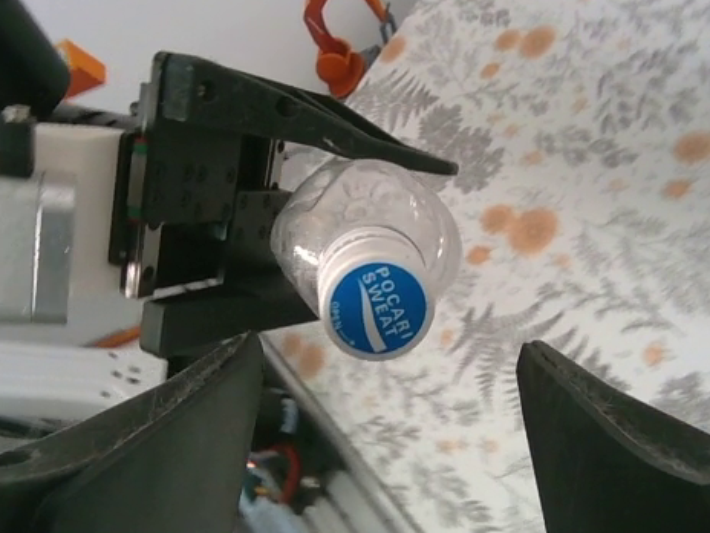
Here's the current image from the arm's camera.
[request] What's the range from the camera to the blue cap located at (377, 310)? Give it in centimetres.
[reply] 15.1
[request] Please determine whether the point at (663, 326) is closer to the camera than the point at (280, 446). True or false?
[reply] true
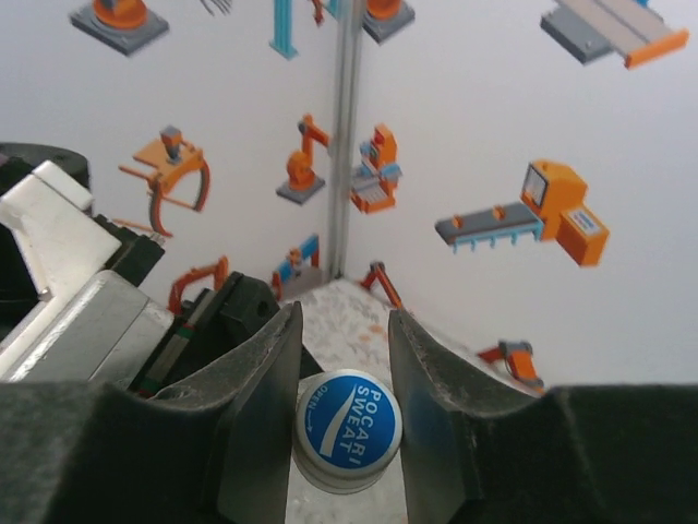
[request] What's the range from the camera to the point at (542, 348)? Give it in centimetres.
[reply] 72.0
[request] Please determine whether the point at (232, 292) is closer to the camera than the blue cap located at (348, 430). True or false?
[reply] false
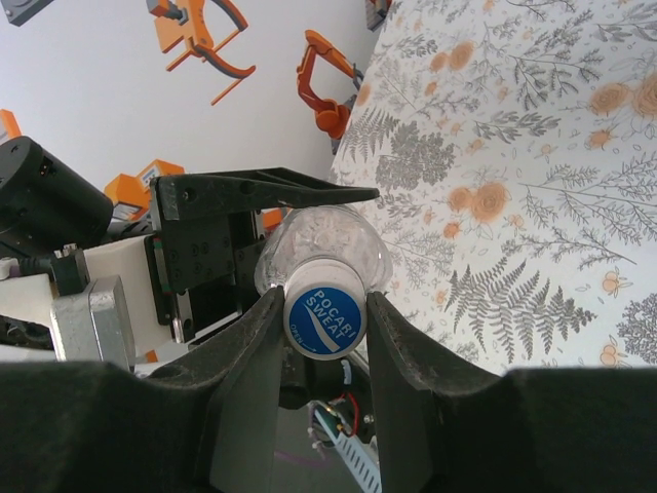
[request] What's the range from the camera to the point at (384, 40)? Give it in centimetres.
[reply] 70.2
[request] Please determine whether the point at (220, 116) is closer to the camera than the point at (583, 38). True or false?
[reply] false
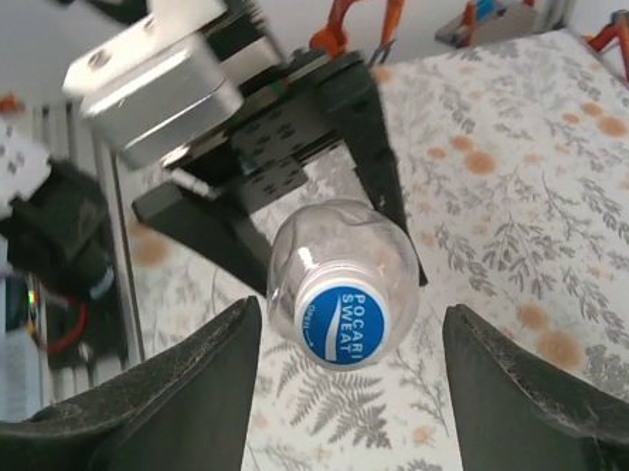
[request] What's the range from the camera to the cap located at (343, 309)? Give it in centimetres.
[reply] 16.4
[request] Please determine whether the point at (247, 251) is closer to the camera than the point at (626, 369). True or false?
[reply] true
